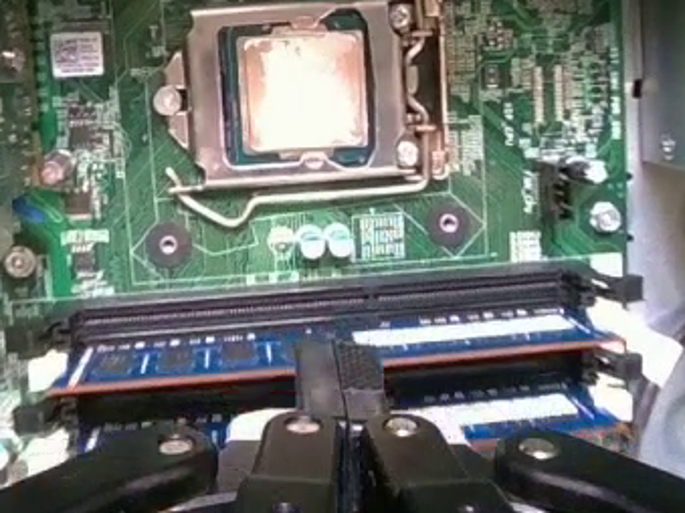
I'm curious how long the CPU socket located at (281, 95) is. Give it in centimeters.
7.3 centimeters
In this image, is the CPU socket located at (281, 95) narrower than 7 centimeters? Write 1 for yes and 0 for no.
1
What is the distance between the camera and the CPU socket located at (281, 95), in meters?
0.205 meters
